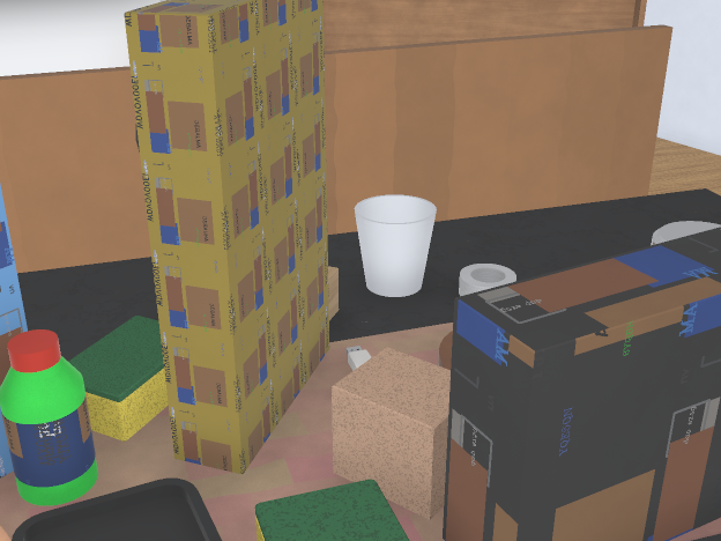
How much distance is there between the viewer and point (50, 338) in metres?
0.52

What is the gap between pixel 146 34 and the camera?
45.2 cm

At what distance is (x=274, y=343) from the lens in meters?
0.59

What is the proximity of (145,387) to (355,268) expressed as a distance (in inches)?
12.12

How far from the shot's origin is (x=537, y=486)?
43.3 centimetres

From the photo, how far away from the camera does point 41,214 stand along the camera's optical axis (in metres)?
0.95

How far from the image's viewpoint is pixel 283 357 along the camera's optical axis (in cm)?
60.8

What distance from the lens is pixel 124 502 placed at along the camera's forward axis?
0.53 metres

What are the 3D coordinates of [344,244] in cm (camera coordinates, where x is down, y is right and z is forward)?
(-2.8, -1.7, 91.2)

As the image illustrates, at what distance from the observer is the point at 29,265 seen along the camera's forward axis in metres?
0.97

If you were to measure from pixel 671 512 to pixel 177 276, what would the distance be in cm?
31.9

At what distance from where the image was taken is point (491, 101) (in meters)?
1.06

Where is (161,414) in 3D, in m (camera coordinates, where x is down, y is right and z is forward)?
(0.106, -0.147, 0.625)

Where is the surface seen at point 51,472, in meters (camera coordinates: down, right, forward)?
(0.126, -0.193, 0.523)

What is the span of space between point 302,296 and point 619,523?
265mm
